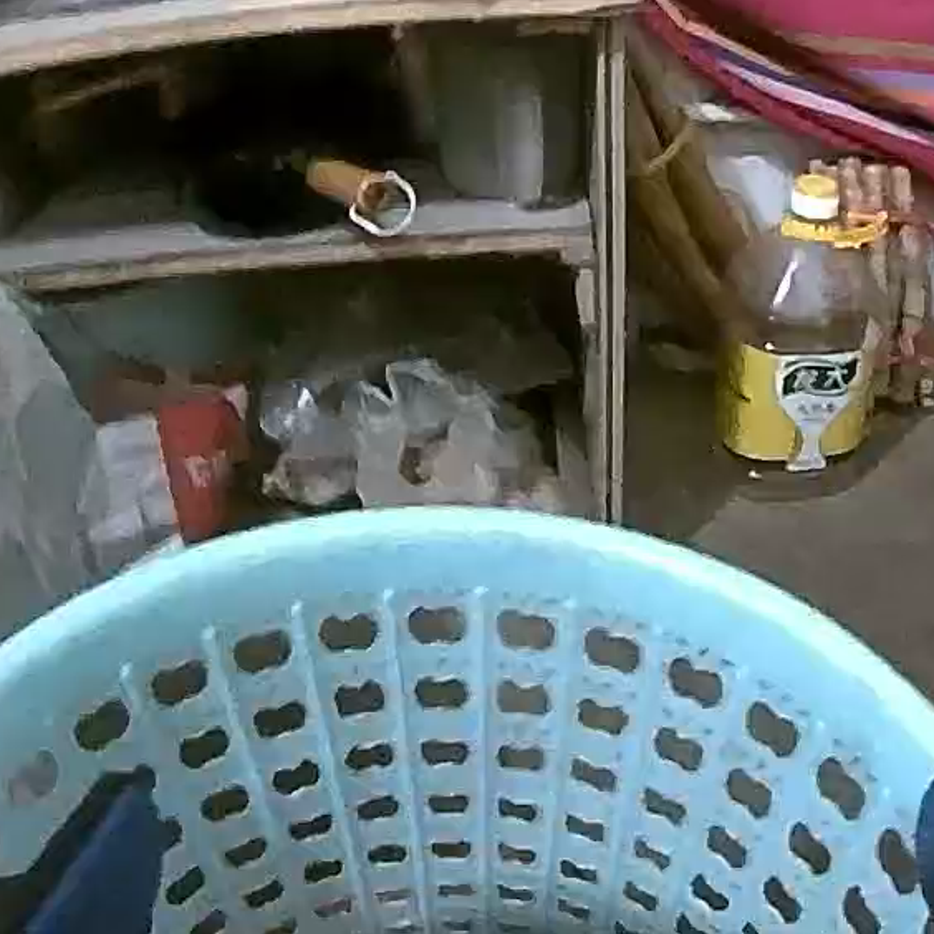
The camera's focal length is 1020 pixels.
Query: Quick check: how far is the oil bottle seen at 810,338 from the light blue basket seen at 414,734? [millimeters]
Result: 799
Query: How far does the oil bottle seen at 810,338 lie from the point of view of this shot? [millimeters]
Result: 988
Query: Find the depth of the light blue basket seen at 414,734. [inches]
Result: 11.2
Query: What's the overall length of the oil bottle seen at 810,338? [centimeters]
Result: 30.8
